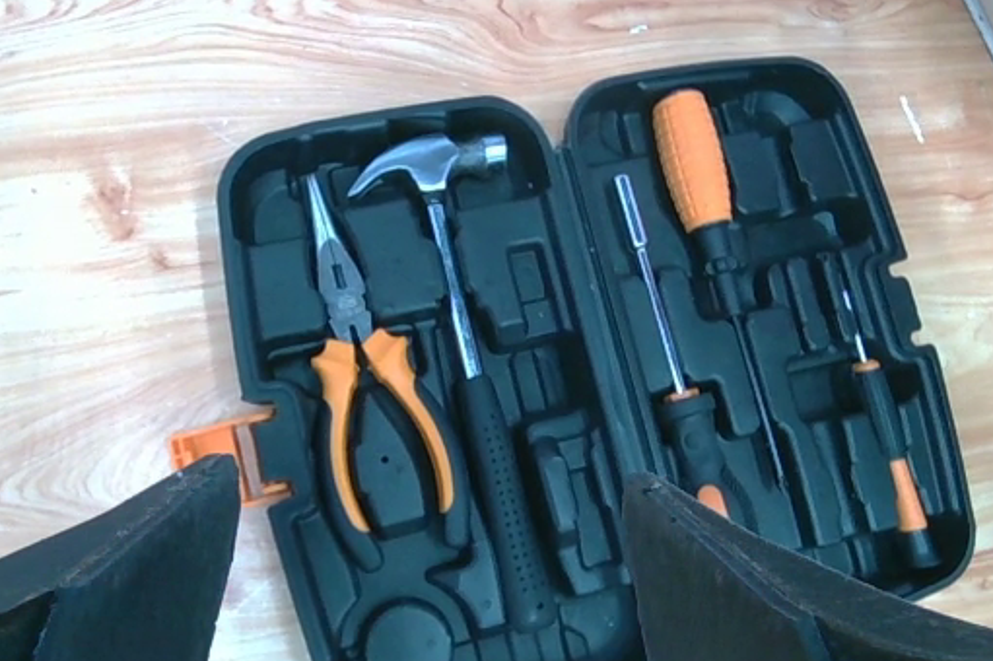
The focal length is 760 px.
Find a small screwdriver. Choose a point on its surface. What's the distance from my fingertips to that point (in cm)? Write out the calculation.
Where the fingertips would meet: pixel (427, 484), depth ≈ 14.9 cm
Small screwdriver: pixel (867, 372), depth ≈ 34.3 cm
Forward = object depth − fingertip depth = 34.3 − 14.9 = 19.4 cm
Right of the fingertips ≈ 19.9 cm
Down from the fingertips ≈ -2.7 cm
Total distance = √(forward² + right² + down²) = √(19.4² + 19.9² + (-2.7)²) = 27.9 cm
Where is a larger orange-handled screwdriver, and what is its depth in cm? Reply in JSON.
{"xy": [688, 148], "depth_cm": 33.8}
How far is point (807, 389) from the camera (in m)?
0.352
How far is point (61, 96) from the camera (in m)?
0.325
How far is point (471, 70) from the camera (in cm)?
35.9
